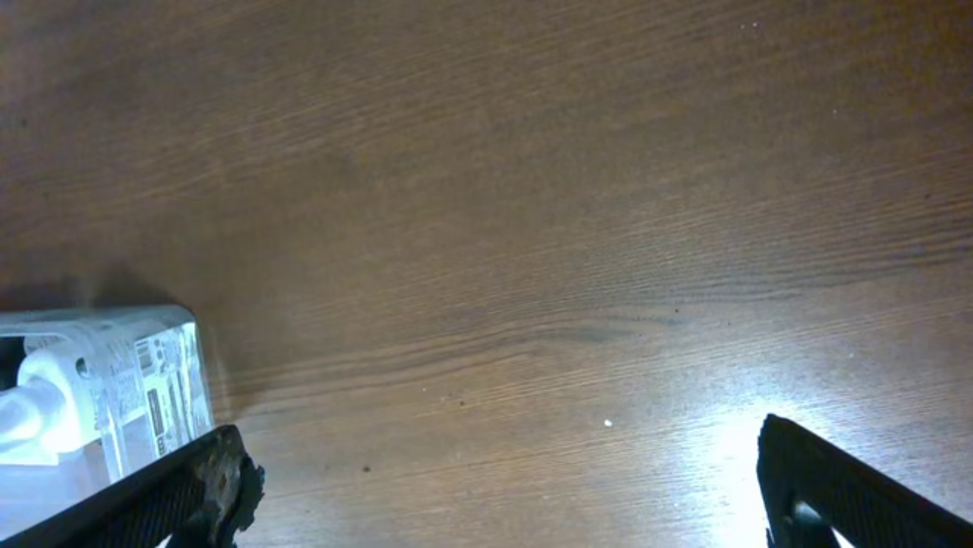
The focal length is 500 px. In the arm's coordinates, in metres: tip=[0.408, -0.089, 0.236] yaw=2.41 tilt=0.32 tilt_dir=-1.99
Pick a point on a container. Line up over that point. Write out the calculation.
Container: at (102, 375)
Spot straight below the gripper: (520, 278)
Gap right in the image ≈ -0.241 m
Gap up in the image ≈ -0.050 m
Image right, in the arm's axes = (cos(yaw), sin(yaw)) = (cos(2.41), sin(2.41)) = (-0.744, 0.668)
Image up, in the arm's axes = (-sin(yaw), cos(yaw)) = (-0.668, -0.744)
Move = gap right · image right + gap up · image up = -0.241 · (-0.744, 0.668) + (-0.050) · (-0.668, -0.744) = (0.213, -0.124) m
Target = tip + move = (0.408, -0.089) + (0.213, -0.124) = (0.621, -0.213) m
Distance to move = √(0.213² + (-0.124)²) = 0.246 m
Lined up before the move (within 0.02 m)? 0.246 ≥ 0.02, so no
